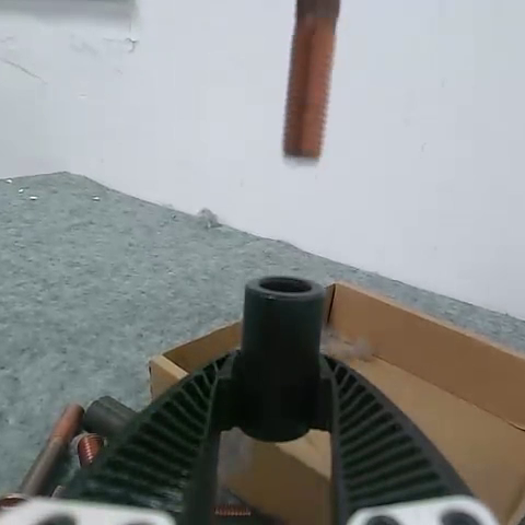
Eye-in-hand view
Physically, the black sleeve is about 0.038 metres in length.
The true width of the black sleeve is 0.019 metres.
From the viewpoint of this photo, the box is 0.301 metres away.
